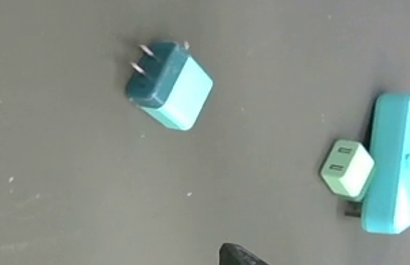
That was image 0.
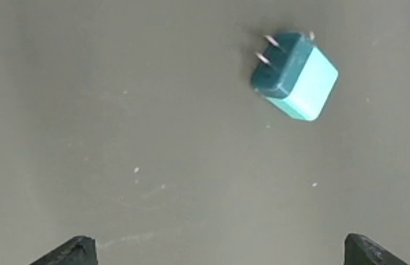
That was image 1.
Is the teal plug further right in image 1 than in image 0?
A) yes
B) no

A

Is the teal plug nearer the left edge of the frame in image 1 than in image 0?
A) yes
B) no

B

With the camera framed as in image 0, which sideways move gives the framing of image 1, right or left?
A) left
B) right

A

